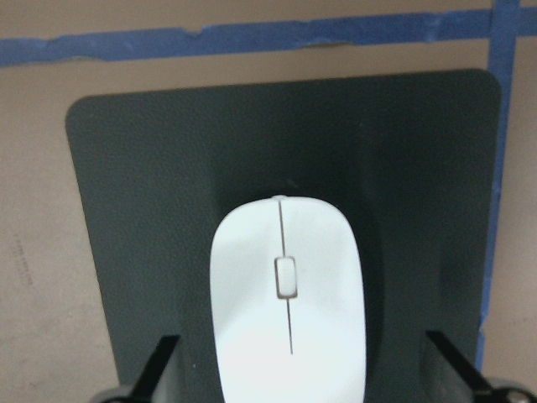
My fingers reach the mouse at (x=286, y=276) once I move 0.6 centimetres left, 3.3 centimetres up and 1.7 centimetres back.
